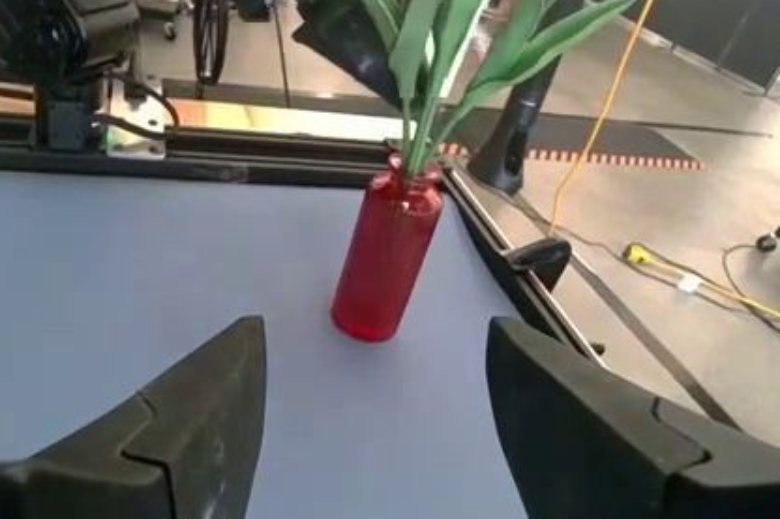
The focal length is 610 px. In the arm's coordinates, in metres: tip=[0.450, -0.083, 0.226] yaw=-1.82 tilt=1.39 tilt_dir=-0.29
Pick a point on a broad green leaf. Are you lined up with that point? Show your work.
Broad green leaf: at (510, 42)
Spot straight below the gripper: below the picture
Offset right in the picture ≈ 0.090 m
Offset up in the picture ≈ 0.247 m
Picture right, in the arm's axes = (cos(yaw), sin(yaw)) = (cos(-1.82), sin(-1.82)) = (-0.247, -0.969)
Picture up, in the arm's axes = (-sin(yaw), cos(yaw)) = (0.969, -0.247)
Move = offset right × picture right + offset up × picture up = 0.090 × (-0.247, -0.969) + 0.247 × (0.969, -0.247) = (0.217, -0.148) m
Goal = tip + move = (0.450, -0.083) + (0.217, -0.148) = (0.667, -0.231) m
Length of the move = √(0.217² + (-0.148)²) = 0.263 m
Lined up (within 0.02 m)? 0.263 ≥ 0.02, so no
